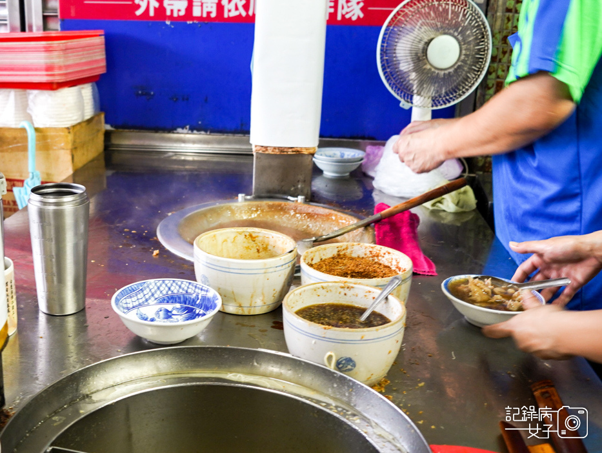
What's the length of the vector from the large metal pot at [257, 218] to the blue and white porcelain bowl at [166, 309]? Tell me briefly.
roughly 1.8 feet

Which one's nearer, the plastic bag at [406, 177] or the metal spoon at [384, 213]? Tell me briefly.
That would be the metal spoon.

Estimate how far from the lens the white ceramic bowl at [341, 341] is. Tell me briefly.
3.5 feet or so.

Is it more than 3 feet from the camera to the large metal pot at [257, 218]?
Yes.

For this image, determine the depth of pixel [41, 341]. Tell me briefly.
3.9 feet.

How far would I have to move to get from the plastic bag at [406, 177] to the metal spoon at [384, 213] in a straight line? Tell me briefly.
Somewhere around 1.6 feet.

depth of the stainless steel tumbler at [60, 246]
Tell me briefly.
Roughly 4.0 feet.

